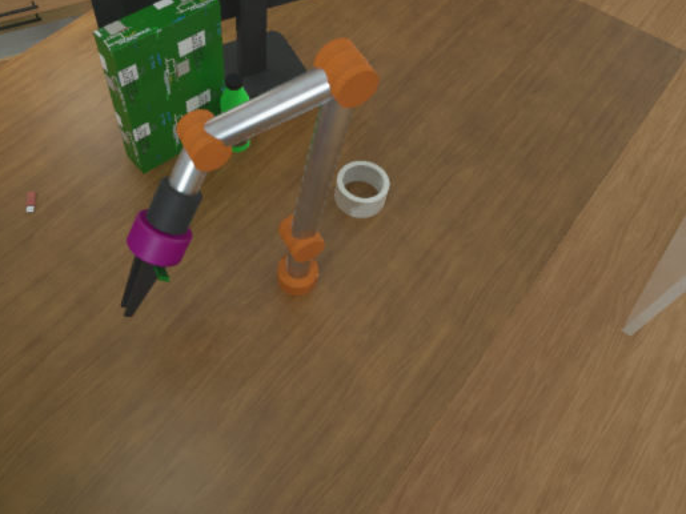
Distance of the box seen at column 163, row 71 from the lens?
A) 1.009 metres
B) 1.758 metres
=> A
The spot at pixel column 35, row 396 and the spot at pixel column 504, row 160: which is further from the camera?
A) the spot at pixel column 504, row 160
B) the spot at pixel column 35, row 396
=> A
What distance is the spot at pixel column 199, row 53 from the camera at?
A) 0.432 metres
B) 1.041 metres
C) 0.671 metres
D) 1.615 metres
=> B
